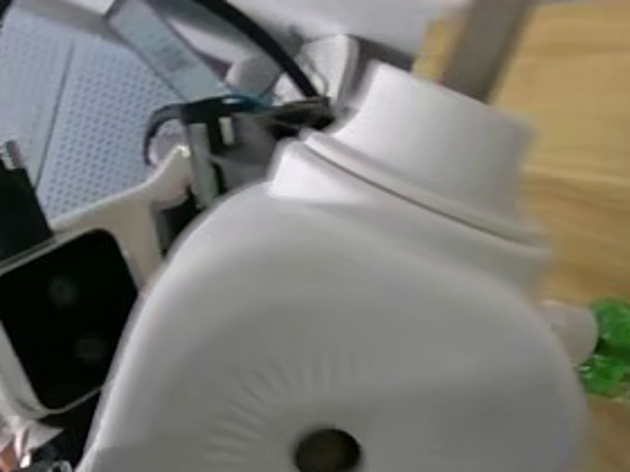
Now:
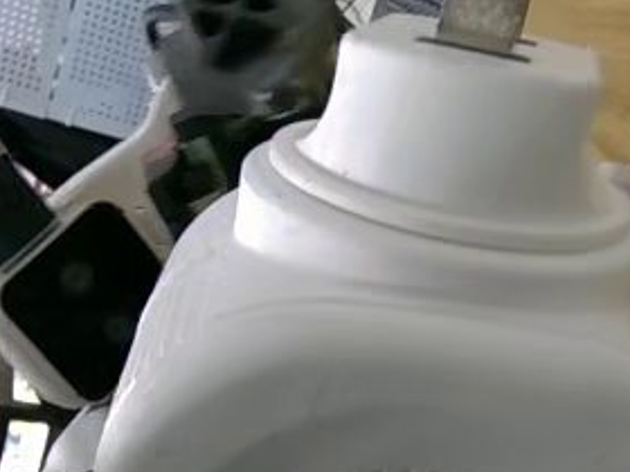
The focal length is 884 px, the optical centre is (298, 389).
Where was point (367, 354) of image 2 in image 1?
moved
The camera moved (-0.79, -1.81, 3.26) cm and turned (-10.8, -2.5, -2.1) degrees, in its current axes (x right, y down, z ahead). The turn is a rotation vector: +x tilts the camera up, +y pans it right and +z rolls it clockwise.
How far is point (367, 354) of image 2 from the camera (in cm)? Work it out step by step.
In image 1: it moved, so can't triangulate
Estimated depth: about 6.8 cm
